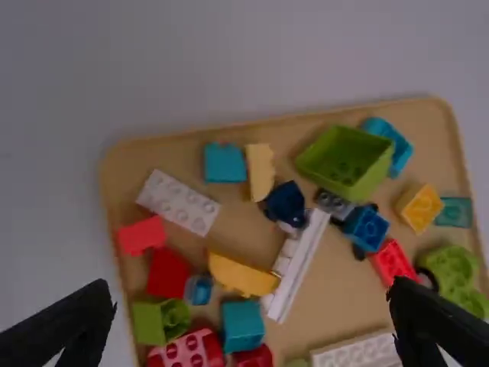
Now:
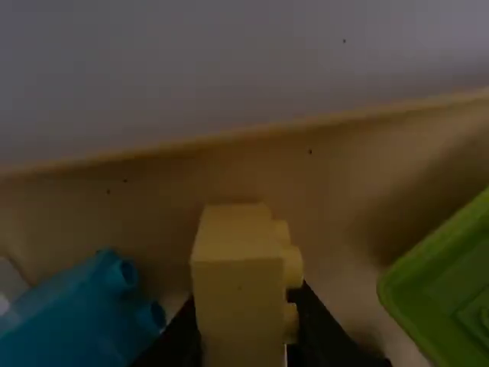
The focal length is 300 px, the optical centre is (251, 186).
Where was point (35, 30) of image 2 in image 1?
[187, 96]
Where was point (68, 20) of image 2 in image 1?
[197, 94]
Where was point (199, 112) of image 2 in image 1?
[234, 120]
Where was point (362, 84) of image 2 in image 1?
[283, 113]
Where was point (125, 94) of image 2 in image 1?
[212, 115]
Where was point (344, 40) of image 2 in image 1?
[276, 101]
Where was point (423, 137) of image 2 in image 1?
[303, 128]
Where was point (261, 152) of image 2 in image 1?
[255, 132]
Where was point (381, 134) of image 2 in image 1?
[291, 127]
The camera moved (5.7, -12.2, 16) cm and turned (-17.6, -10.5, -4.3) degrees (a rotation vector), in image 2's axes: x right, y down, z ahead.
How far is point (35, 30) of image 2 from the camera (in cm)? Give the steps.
Same point in image 1: (187, 96)
Lens distortion: small
Corrected for the turn = (187, 96) rotated by (17.6, 10.5, 4.3) degrees = (249, -19)
Parallax in x = 249 - 35 = 214 px
Pixels from centre = 249 - 251 = -2 px
Depth = (focal length × move right - pixels from centre × move ahead) / parallax = (300 × 5.7 - (-2) × 16) / 214 = (1710 - (-32)) / 214 = 1742 / 214 = 8.1 cm
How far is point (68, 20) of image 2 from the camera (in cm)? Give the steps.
Same point in image 1: (197, 94)
Lens distortion: small
Corrected for the turn = (197, 94) rotated by (17.6, 10.5, 4.3) degrees = (261, -21)
Parallax in x = 261 - 68 = 193 px
Pixels from centre = 261 - 251 = 10 px
Depth = (focal length × move right - pixels from centre × move ahead) / parallax = (300 × 5.7 - 10 × 16) / 193 = (1710 - 160) / 193 = 1550 / 193 = 8.0 cm
